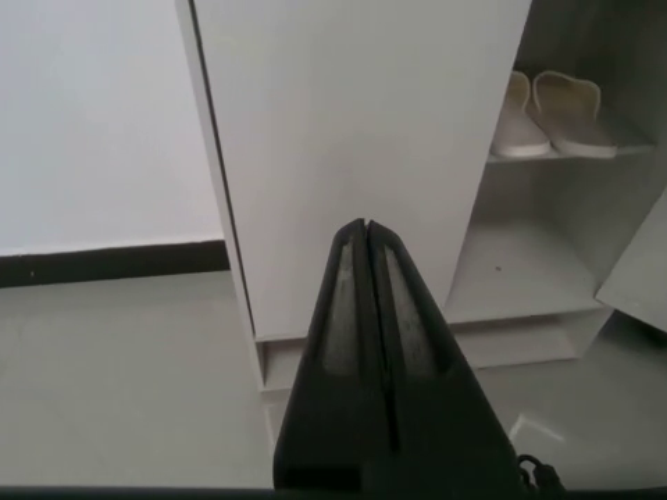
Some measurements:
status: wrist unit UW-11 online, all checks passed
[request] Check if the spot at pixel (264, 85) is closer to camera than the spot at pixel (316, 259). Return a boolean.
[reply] True
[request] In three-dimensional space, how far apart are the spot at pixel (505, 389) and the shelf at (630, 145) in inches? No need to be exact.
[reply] 16
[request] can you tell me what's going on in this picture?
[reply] a black gripper points toward a white cabinet on a pale floor, with a pair of slippers on a shelf inside the open part.
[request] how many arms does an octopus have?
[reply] eight
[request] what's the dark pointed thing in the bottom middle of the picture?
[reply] the jaws of a gripper
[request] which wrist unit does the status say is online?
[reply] the wrist unit online is UW-11.
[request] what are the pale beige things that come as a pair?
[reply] a pair of slippers
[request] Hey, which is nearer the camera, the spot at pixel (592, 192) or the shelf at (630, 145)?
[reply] shelf at (630, 145)
